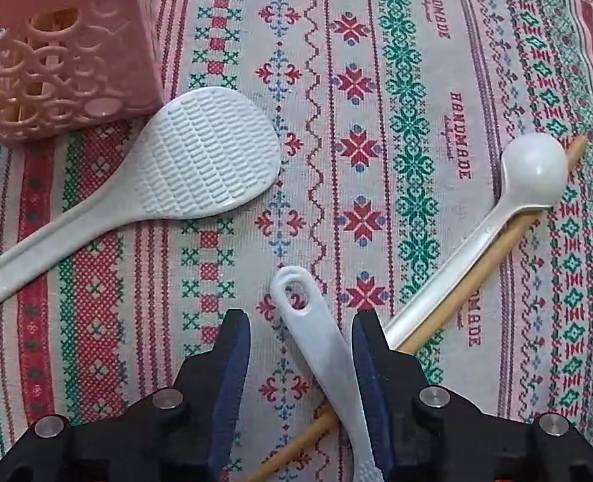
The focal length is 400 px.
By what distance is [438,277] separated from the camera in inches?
5.92

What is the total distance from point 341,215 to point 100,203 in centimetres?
8.8

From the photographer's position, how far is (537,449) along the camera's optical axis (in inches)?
2.35

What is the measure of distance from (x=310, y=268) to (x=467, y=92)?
0.363ft

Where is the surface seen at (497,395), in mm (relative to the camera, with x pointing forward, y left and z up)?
(155, -90, -70)

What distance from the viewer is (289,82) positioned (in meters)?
0.151

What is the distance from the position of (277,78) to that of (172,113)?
1.78 inches

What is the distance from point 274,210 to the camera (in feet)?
0.476

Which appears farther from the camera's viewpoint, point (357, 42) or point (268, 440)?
point (357, 42)

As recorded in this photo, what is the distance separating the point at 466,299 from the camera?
0.156 metres

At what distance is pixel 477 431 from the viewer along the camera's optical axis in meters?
0.068

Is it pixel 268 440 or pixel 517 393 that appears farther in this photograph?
pixel 517 393

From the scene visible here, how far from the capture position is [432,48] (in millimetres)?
166

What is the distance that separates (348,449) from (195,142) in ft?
0.421

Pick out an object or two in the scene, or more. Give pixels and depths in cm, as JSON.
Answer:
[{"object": "smaller paddle", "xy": [316, 354], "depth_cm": 13.6}]

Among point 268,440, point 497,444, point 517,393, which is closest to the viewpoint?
point 497,444

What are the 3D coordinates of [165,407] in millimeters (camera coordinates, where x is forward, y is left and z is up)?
(77, 28, -35)

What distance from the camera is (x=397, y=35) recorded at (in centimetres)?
16.3
